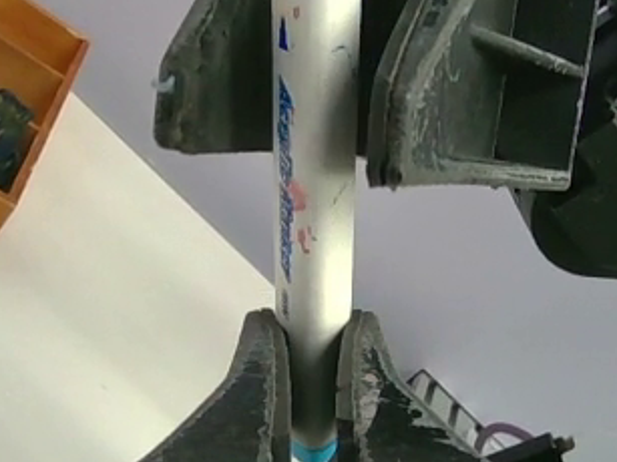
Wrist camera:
The point at (141, 85): more than 54 inches from the lens or not? Write 1 for yes and 0 for no. Answer: 0
The point at (41, 238): more than 9.7 inches from the lens or not? Write 1 for yes and 0 for no. Answer: 1
The point at (364, 332): more than 3 inches from the lens or not? Write 1 for yes and 0 for no. Answer: 1
The point at (336, 193): more than 3 inches from the lens or not? Write 1 for yes and 0 for no. Answer: 1
